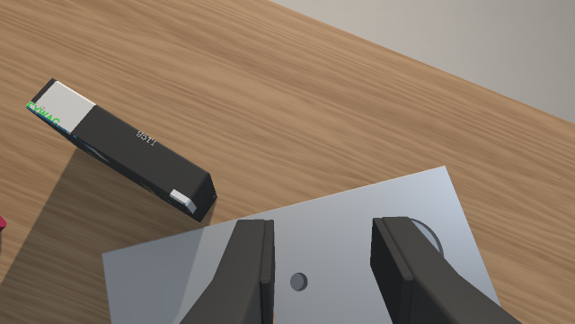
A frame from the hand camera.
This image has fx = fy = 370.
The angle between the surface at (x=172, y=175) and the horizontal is 0°.
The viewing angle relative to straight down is 18°.
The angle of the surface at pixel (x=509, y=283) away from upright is 90°.
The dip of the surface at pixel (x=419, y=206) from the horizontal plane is 0°.
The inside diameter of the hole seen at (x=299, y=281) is 1 centimetre.
